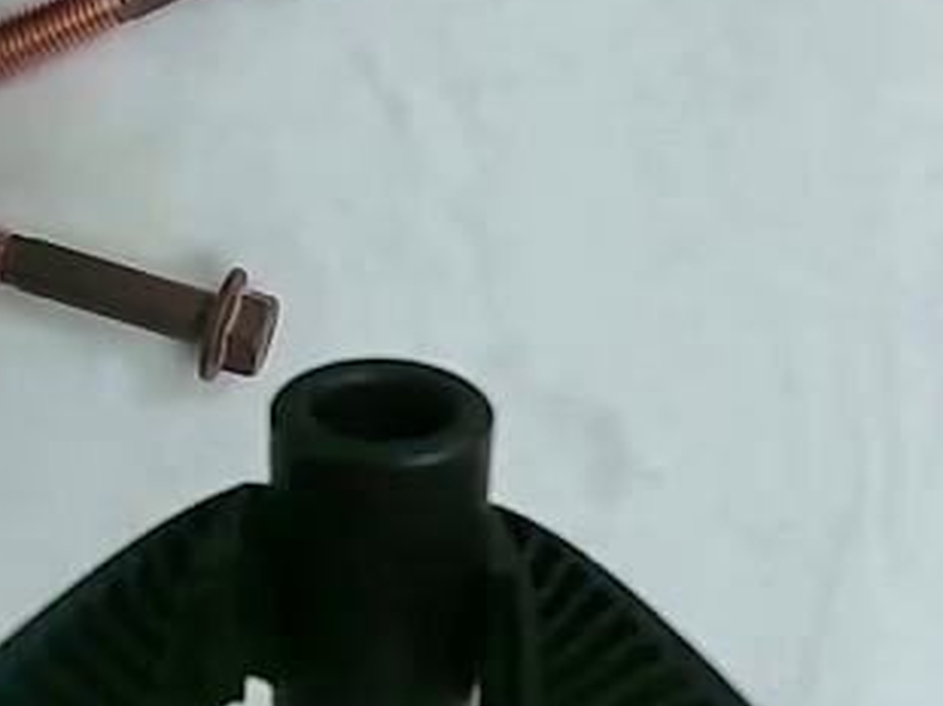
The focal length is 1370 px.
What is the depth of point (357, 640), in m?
0.129
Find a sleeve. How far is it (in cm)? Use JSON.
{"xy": [378, 634], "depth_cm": 12.9}
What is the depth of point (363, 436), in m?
0.138
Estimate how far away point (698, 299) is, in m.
0.257
